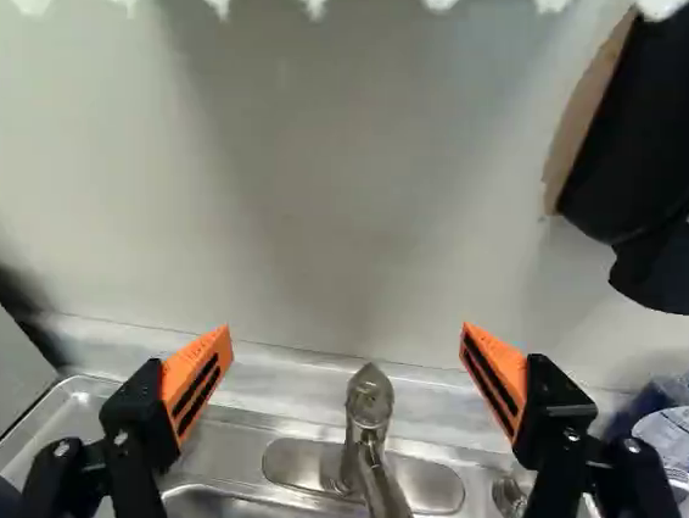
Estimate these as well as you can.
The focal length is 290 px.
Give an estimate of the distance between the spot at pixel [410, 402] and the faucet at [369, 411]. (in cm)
approx. 17.1cm
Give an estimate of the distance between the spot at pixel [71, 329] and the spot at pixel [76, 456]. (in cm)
approx. 49.4cm
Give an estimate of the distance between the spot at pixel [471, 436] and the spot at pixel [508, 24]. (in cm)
approx. 47.9cm
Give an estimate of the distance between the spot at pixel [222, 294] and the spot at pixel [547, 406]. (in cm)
approx. 37.2cm
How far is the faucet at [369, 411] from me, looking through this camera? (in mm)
approx. 271mm
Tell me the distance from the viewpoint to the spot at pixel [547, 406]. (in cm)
approx. 10.6cm
